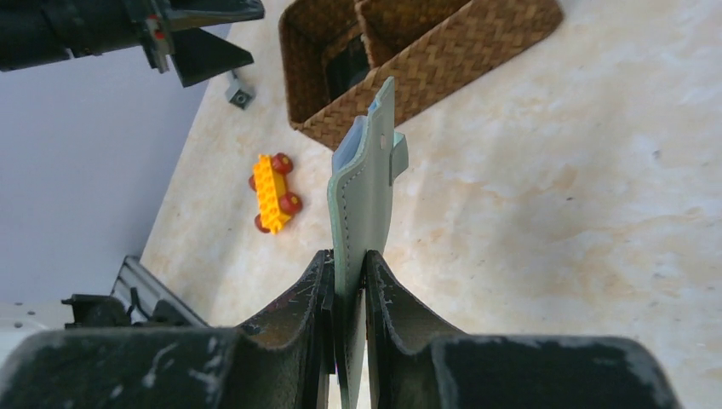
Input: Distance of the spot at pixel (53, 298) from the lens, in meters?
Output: About 0.662m.
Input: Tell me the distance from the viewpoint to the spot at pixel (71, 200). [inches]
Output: Roughly 25.6in.
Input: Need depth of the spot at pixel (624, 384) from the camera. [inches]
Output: Somewhere near 1.2in.
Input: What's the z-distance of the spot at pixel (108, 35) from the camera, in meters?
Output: I'd say 0.297m.
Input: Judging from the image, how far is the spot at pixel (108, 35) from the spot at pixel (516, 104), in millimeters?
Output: About 347mm.
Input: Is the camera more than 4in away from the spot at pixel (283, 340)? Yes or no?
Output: No.
